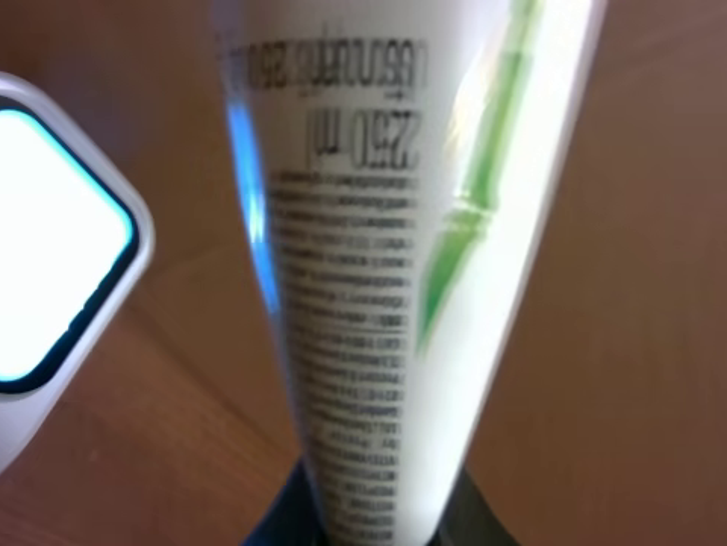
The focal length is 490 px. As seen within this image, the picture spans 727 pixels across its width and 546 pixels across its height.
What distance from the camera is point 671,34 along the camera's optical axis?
9.23 inches

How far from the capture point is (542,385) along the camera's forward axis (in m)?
0.395

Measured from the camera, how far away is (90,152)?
18.3 cm

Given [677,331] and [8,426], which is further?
[677,331]

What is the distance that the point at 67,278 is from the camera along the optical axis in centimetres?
17.1

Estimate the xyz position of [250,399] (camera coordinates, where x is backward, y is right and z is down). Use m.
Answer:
(-0.374, -0.085, 0.095)

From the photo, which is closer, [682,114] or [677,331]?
[682,114]

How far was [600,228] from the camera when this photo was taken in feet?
0.996

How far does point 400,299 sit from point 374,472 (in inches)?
0.86

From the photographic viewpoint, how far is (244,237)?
0.992ft

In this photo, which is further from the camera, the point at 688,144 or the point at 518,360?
the point at 518,360

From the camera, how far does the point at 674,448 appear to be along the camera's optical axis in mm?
450

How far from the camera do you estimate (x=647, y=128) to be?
10.39 inches

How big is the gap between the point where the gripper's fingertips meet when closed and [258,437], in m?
0.297

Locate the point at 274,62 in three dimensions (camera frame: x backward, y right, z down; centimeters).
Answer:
(-5.3, -0.9, -2.3)

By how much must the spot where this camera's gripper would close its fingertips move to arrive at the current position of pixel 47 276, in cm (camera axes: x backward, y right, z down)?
(-7.1, -10.8, -3.3)

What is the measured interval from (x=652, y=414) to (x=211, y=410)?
0.368 meters

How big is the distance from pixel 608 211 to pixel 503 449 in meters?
0.252

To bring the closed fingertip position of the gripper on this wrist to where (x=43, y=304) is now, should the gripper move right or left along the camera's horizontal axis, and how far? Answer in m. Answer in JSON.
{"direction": "left", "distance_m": 0.107}

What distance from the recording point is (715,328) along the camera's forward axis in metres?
0.361

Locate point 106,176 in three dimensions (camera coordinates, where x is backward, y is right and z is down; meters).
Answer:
(-0.188, -0.097, -0.036)

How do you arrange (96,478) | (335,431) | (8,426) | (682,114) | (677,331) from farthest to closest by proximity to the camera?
(677,331) > (682,114) > (96,478) > (8,426) > (335,431)

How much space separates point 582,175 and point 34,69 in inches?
11.43

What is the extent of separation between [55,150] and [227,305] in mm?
173

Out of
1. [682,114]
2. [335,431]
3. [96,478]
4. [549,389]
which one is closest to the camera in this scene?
[335,431]

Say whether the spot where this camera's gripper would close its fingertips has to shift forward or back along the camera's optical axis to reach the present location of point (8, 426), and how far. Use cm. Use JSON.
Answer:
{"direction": "forward", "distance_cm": 5.7}

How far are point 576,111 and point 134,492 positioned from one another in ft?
0.993
